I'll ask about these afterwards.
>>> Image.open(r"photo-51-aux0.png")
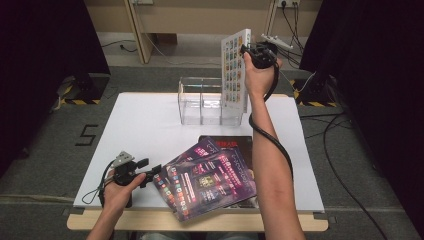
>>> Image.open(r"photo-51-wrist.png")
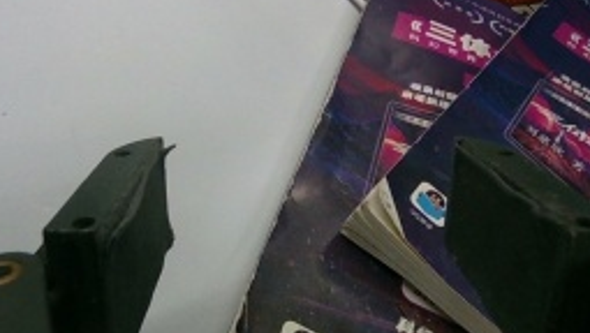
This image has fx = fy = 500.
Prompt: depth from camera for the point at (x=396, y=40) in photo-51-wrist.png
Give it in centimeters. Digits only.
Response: 23.2

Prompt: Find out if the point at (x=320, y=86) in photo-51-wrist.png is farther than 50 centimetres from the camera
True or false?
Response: False.

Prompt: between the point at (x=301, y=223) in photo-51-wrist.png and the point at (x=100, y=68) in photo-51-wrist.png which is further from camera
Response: point at (x=100, y=68) in photo-51-wrist.png

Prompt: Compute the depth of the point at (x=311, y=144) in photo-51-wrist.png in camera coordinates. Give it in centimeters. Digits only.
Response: 17.6

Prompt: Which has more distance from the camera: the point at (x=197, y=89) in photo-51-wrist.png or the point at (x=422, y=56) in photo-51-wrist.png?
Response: point at (x=422, y=56) in photo-51-wrist.png

